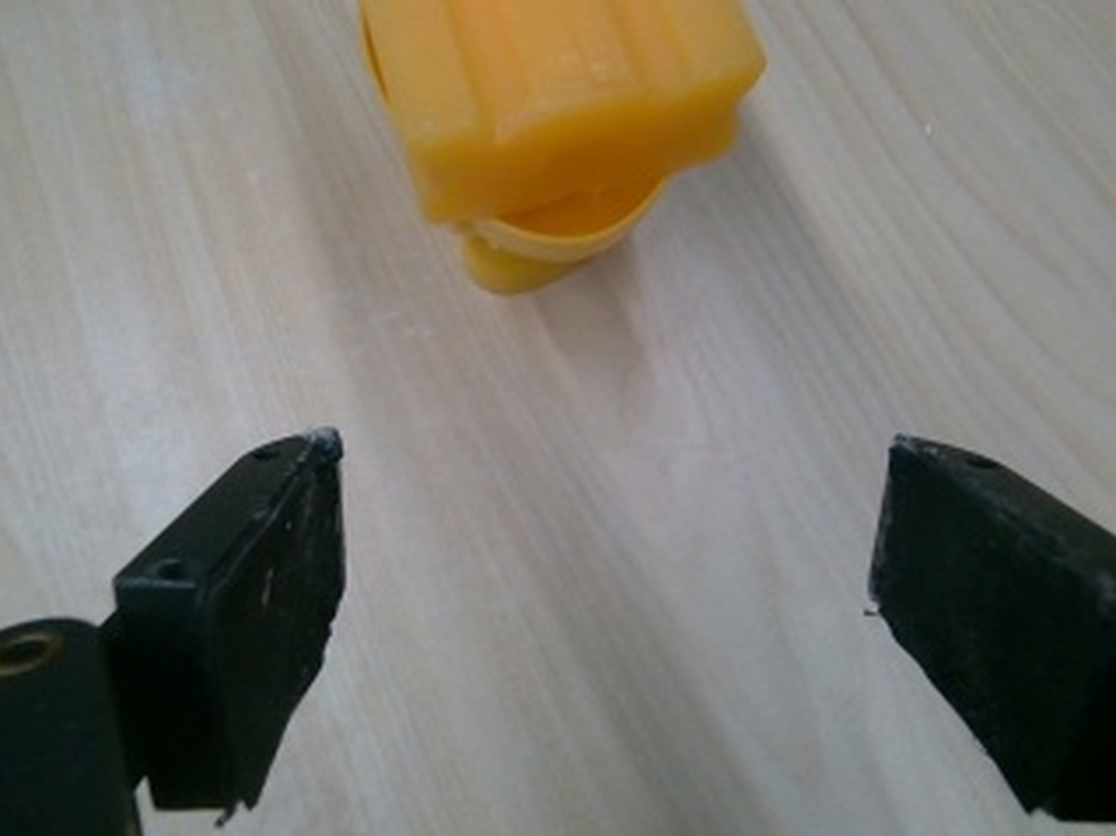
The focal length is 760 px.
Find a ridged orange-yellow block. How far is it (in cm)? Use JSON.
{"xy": [558, 96], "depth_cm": 14.2}
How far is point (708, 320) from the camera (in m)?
0.220
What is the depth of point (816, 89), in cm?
24.5
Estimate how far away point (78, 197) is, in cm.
23.7
